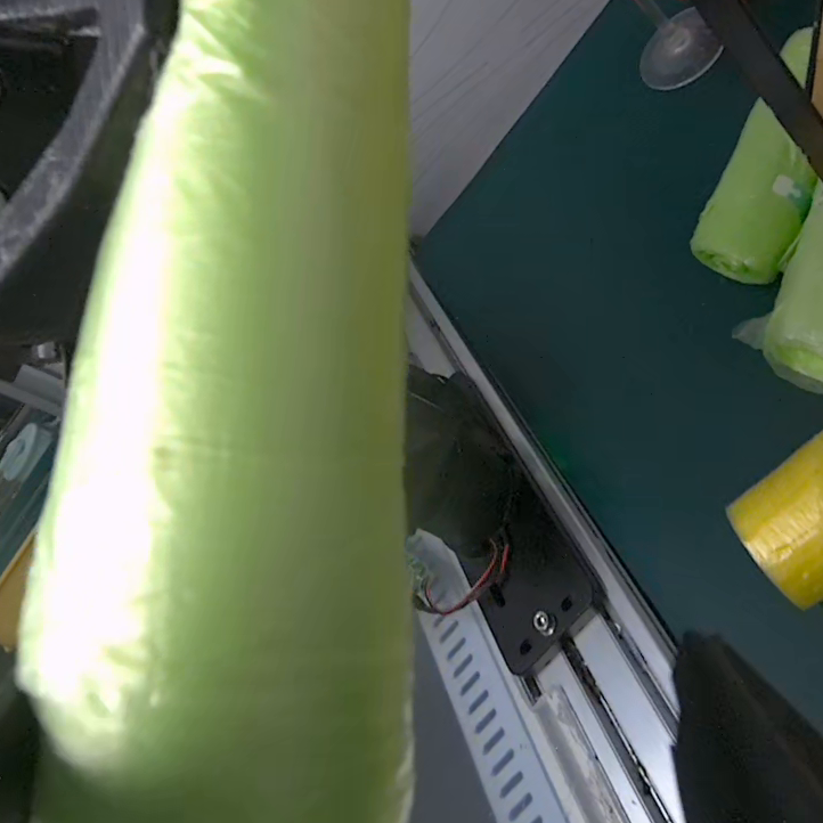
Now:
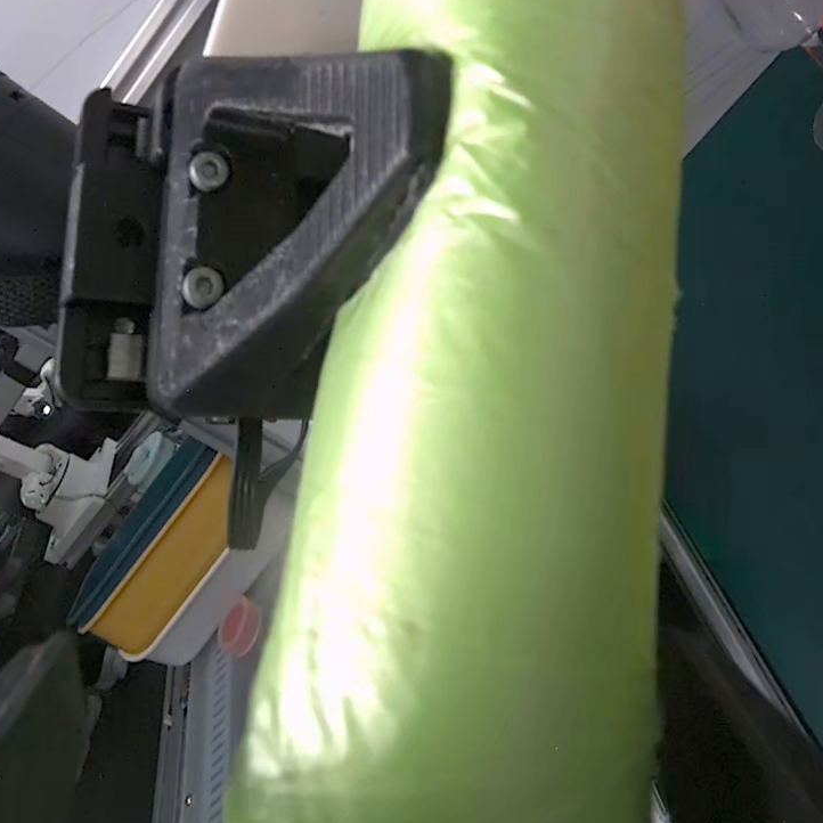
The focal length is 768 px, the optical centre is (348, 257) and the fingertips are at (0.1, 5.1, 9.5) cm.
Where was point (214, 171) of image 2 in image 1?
out of view
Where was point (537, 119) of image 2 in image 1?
out of view
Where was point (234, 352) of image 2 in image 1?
[19, 262]
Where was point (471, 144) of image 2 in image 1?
[197, 9]
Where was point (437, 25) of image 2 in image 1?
out of view
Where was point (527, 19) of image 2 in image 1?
out of view
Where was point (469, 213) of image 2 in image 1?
[198, 74]
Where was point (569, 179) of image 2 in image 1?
[290, 34]
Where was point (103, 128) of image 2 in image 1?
out of view
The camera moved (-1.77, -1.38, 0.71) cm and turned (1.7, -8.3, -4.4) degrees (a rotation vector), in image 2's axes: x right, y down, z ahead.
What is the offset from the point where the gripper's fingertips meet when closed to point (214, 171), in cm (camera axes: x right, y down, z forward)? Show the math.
Same point in image 1: out of view, so can't triangulate
Depth ~ 14.1 cm
Right of the camera = (x - centre x) * depth / focal length = (214 - 348) * 14.1 / 768 = -2.5 cm
Down from the camera = (y - centre y) * depth / focal length = (171 - 257) * 14.1 / 768 = -1.6 cm
Offset = (right, down, depth) - fingertips = (-2.5, -1.6, 14.1) - (0.1, 5.1, 9.5) = (-2.6, -6.7, 4.6) cm
If I closed now, would that point be between the fingertips? no
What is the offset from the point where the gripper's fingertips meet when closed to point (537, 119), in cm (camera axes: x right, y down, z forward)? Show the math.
Same point in image 1: out of view, so can't triangulate
Depth ~ 8.8 cm
Right of the camera = (x - centre x) * depth / focal length = (537 - 348) * 8.8 / 768 = 2.2 cm
Down from the camera = (y - centre y) * depth / focal length = (119 - 257) * 8.8 / 768 = -1.6 cm
Offset = (right, down, depth) - fingertips = (2.2, -1.6, 8.8) - (0.1, 5.1, 9.5) = (2.1, -6.7, -0.7) cm
If I closed now, would that point be between the fingertips? no
